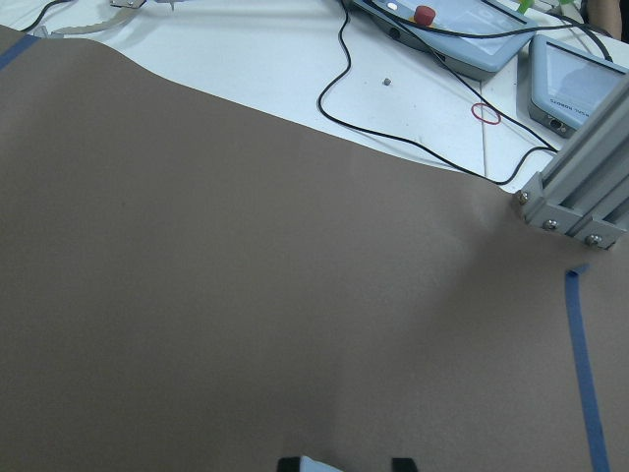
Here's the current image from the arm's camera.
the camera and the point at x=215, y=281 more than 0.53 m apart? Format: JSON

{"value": false}

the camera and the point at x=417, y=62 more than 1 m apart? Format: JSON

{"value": false}

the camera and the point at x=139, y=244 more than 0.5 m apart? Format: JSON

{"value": false}

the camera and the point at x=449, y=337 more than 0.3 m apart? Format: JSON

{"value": false}

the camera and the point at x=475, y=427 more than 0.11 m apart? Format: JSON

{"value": true}

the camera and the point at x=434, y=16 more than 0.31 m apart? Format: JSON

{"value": true}

